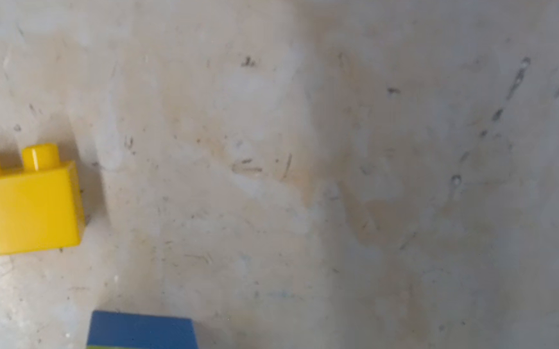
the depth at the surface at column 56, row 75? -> 10.4 cm.
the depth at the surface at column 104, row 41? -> 10.7 cm.
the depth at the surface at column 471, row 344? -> 15.9 cm.
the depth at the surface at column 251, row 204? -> 12.8 cm.
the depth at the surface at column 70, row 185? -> 9.7 cm.
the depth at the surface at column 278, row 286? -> 13.5 cm.
